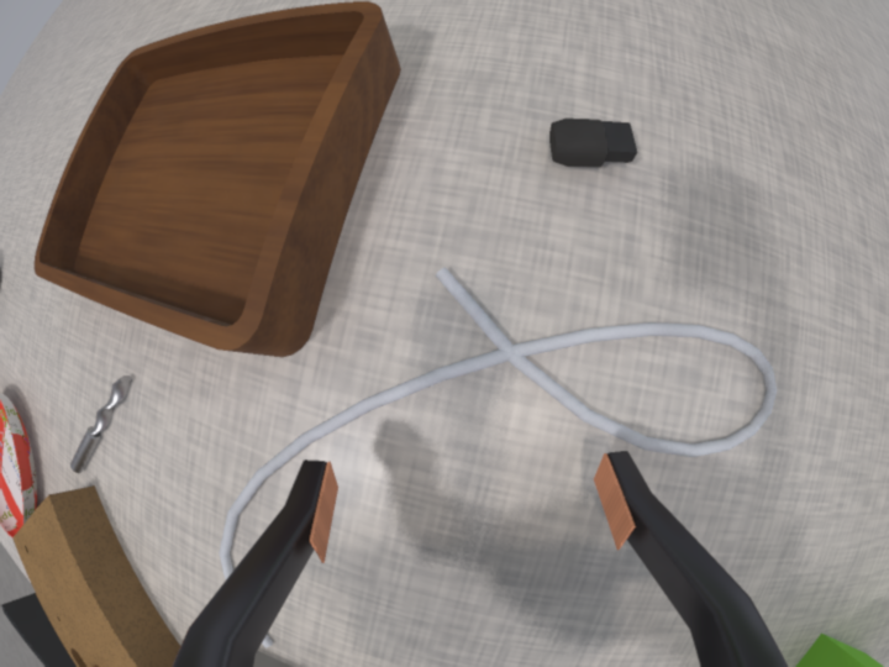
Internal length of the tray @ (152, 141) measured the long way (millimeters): 194mm
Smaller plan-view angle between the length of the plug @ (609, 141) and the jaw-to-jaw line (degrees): 0 deg
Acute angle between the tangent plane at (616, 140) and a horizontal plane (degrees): 0 deg
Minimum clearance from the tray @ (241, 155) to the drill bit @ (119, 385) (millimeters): 37mm
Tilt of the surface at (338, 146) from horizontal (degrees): 90 deg
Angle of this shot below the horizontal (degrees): 81 deg
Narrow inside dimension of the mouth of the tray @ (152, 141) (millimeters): 151mm
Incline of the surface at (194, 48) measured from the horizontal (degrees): 90 deg
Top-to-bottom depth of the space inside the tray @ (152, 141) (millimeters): 32mm
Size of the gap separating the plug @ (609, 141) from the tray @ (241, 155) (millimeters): 80mm
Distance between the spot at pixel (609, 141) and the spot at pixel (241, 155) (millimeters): 175mm
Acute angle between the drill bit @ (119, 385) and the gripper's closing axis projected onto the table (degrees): 42 deg
